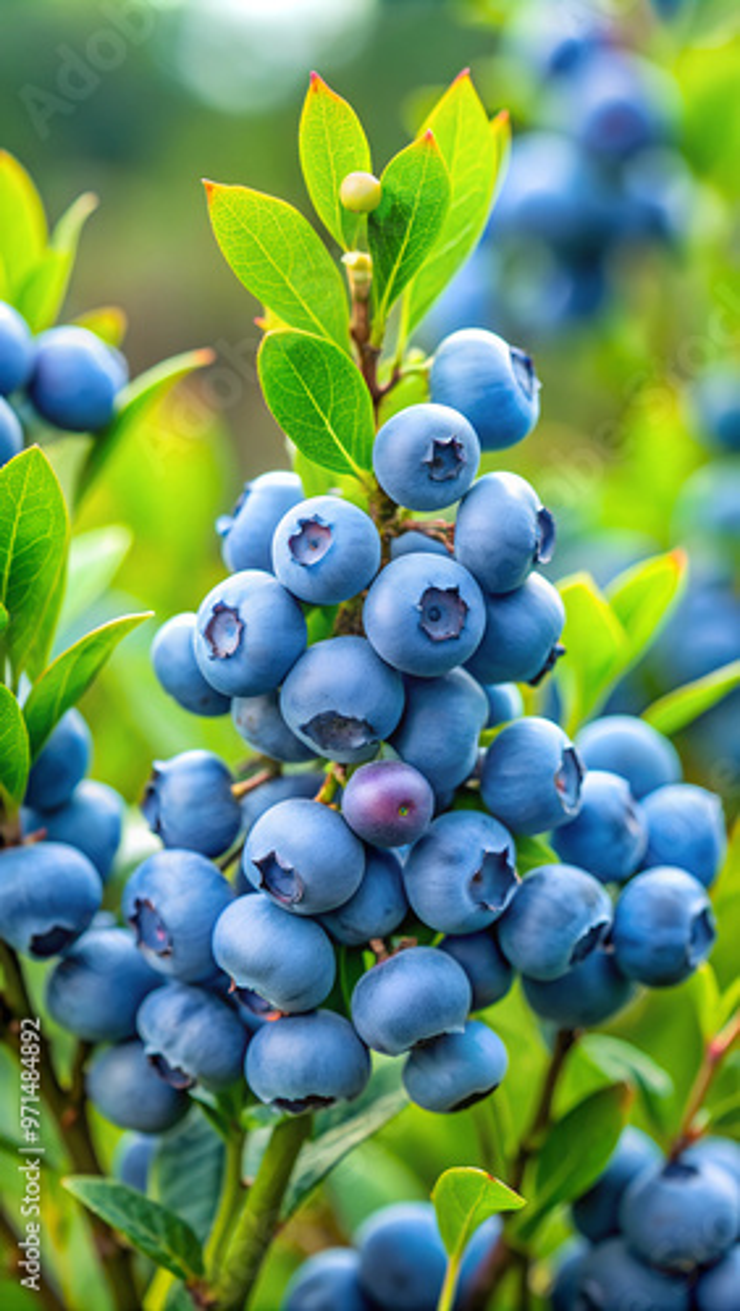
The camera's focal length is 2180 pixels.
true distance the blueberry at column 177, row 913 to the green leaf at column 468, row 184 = 9 centimetres
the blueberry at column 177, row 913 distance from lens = 23 centimetres
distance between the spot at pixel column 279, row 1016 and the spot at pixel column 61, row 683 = 4 centimetres
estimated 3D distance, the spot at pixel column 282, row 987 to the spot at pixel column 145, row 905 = 2 centimetres
